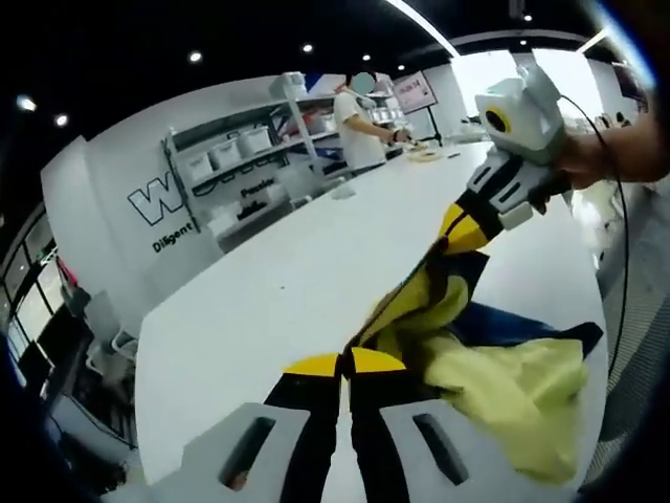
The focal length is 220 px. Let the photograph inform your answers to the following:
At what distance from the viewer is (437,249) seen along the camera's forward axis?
0.182 metres

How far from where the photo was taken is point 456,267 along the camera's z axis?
0.610 ft

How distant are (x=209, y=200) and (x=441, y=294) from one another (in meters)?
2.732

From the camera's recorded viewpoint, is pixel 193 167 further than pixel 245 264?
Yes

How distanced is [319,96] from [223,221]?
6.936ft

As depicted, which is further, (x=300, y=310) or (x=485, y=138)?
(x=485, y=138)

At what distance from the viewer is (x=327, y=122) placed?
2.743 meters

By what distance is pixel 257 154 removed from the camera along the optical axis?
6.569 ft

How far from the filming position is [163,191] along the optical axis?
1855mm

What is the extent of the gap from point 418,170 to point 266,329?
105.8cm

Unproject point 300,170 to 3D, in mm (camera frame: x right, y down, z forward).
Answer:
(-434, -908, 2363)

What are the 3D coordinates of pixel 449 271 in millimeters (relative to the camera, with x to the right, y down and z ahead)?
(100, 19, 185)

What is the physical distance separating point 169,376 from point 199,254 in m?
0.757

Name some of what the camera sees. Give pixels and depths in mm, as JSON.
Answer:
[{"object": "white table", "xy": [262, 304], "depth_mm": 448}, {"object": "yellow garment", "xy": [492, 388], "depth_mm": 141}]

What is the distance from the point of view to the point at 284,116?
2892 mm

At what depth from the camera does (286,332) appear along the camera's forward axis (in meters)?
0.342

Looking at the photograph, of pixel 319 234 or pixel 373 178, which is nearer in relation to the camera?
pixel 319 234

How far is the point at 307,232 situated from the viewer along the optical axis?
77.3cm
